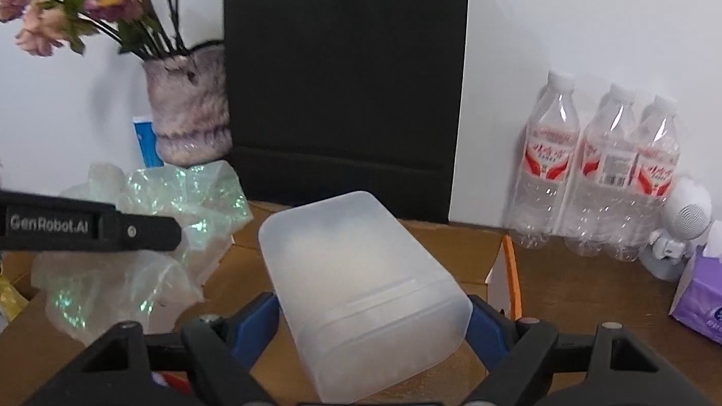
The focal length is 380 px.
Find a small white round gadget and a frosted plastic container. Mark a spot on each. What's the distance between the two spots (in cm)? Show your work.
Small white round gadget: at (682, 230), depth ~ 37.2 cm
Frosted plastic container: at (360, 281), depth ~ 12.4 cm
Gap across the image ~ 41.1 cm
Depth gap = 37.2 - 12.4 = 24.8 cm
Straight-line distance = sqrt(gap across the image**2 + depth gap**2) = sqrt(41.1**2 + 24.8**2) = 48.0 cm
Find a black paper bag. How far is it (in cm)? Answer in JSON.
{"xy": [346, 82], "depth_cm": 35.1}
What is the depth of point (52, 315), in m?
0.126
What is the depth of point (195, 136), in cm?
44.6
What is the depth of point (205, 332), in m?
0.082
